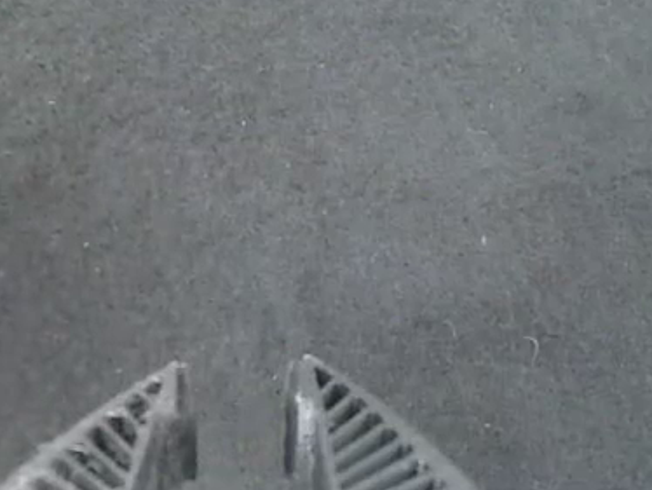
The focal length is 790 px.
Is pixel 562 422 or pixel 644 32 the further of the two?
pixel 644 32

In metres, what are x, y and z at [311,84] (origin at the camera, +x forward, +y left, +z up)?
(0.200, 0.004, 0.040)

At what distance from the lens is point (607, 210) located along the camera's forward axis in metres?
0.192

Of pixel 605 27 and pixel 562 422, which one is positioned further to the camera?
pixel 605 27

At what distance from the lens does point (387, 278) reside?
0.182m

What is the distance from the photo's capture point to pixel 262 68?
0.659ft

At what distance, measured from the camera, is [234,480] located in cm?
16.3

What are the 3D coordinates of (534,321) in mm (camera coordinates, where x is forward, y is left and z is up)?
(181, -46, -17)

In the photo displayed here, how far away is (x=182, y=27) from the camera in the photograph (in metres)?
0.204

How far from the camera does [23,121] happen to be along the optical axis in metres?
0.191

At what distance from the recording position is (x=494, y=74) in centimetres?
20.4

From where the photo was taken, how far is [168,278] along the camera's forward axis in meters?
0.178

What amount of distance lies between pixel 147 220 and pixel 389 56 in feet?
0.243

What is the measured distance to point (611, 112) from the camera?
0.663 ft

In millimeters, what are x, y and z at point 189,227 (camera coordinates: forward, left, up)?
(183, 32, 4)

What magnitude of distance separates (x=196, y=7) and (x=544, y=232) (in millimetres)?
104

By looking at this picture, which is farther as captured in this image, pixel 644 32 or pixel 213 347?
pixel 644 32

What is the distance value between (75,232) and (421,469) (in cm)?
10.8

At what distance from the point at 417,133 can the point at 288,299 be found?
5.3cm

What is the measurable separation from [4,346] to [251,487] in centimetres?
6.3

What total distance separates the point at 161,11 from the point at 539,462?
0.142 meters
